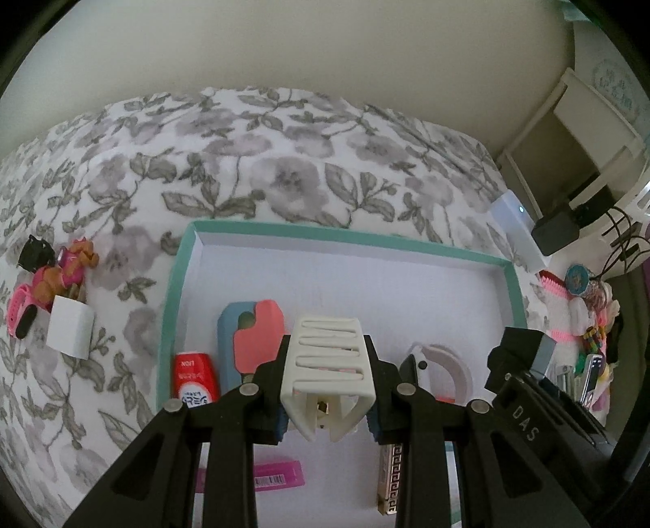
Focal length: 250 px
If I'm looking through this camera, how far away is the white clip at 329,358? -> 0.088 metres.
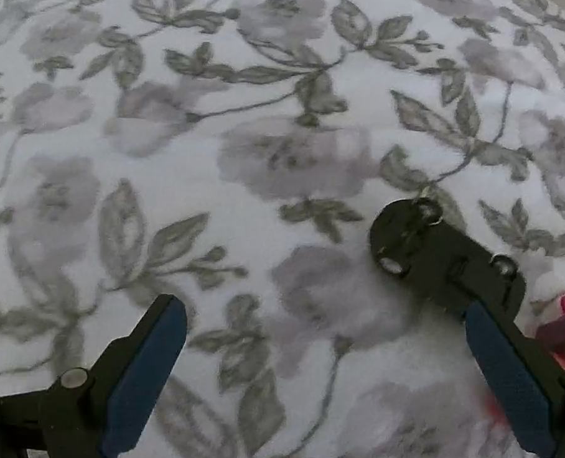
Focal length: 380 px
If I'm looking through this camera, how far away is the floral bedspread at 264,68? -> 0.212 metres.
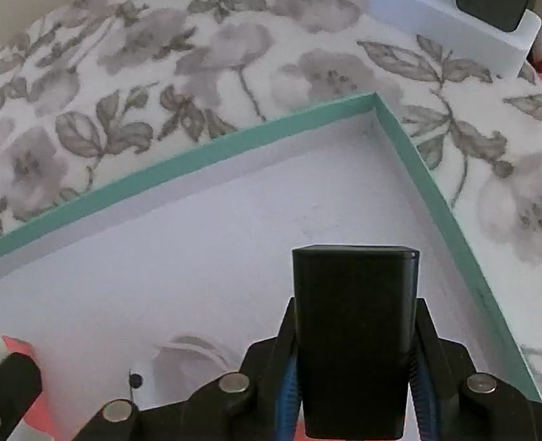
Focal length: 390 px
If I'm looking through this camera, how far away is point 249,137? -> 0.184 metres.
